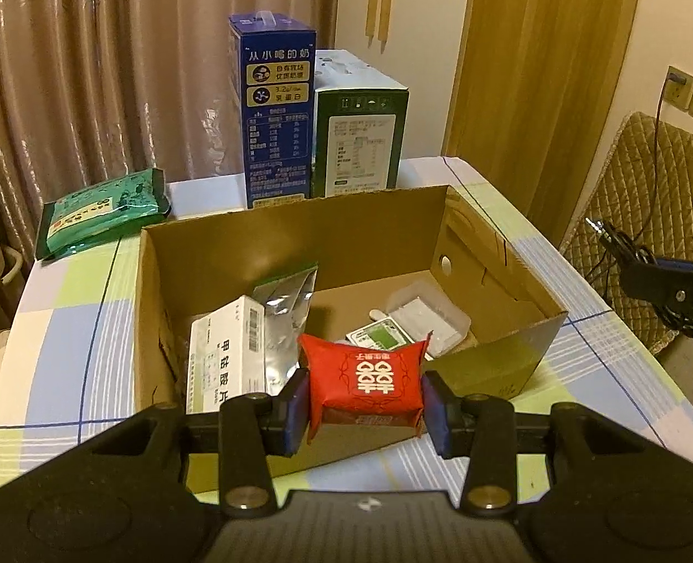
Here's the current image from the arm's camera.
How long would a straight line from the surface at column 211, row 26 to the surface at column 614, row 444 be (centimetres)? 149.6 centimetres.
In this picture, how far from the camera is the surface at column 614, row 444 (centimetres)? 7.1 centimetres.
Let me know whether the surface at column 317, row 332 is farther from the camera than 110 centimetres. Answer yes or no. No.
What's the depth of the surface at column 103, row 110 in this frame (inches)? 45.7 inches.
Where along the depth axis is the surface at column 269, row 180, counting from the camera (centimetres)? 54.1 centimetres.
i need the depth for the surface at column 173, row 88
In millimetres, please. 1261 millimetres.
